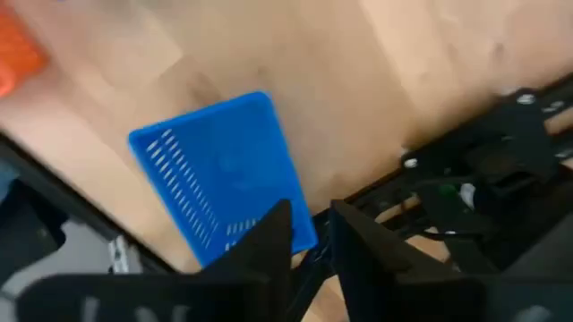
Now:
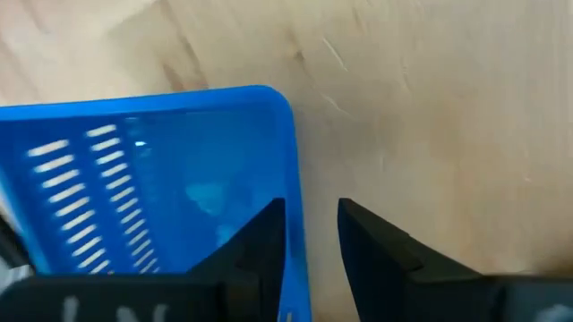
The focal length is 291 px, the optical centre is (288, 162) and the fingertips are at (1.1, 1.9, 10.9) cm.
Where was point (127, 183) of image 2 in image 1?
[187, 165]
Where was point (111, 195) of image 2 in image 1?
[183, 173]
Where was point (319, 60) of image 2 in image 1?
[274, 68]
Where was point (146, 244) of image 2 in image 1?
[203, 199]
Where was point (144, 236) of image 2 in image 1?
[201, 194]
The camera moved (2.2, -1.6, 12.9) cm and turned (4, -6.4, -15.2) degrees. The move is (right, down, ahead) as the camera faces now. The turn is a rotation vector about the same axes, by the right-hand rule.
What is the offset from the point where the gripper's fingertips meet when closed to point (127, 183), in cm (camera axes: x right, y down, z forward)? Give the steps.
Match in image 1: (187, 165)
Lens distortion: small
With the camera's turn undone = (187, 165) rotated by (-4, 6.4, 15.2) degrees = (222, 163)
Parallax in x = 222 - 127 = 95 px
Pixels from centre = 222 - 288 = -66 px
Depth = (focal length * move right - pixels from centre * move ahead) / parallax = (291 * 2.2 - (-66) * 12.9) / 95 = (640.2 - (-851.4)) / 95 = 1491.6 / 95 = 15.7 cm
Right of the camera = (x - centre x) * depth / focal length = (127 - 288) * 15.7 / 291 = -8.7 cm
Down from the camera = (y - centre y) * depth / focal length = (183 - 162) * 15.7 / 291 = 1.1 cm
From the fingertips = (right, down, depth) - fingertips = (-8.7, 1.1, 15.7) - (1.1, 1.9, 10.9) = (-9.8, -0.8, 4.8) cm
Between the fingers? no
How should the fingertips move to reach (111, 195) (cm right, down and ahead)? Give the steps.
Match in image 1: (183, 173)
Lens distortion: small
With the camera's turn undone = (183, 173) rotated by (-4, 6.4, 15.2) degrees = (216, 170)
Parallax in x = 216 - 111 = 105 px
Pixels from centre = 216 - 288 = -72 px
Depth = (focal length * move right - pixels from centre * move ahead) / parallax = (291 * 2.2 - (-72) * 12.9) / 105 = (640.2 - (-928.8)) / 105 = 1569 / 105 = 14.9 cm
Right of the camera = (x - centre x) * depth / focal length = (111 - 288) * 14.9 / 291 = -9.1 cm
Down from the camera = (y - centre y) * depth / focal length = (195 - 162) * 14.9 / 291 = 1.7 cm
From the fingertips = (right, down, depth) - fingertips = (-9.1, 1.7, 14.9) - (1.1, 1.9, 10.9) = (-10.2, -0.2, 4.0) cm
Between the fingers? no
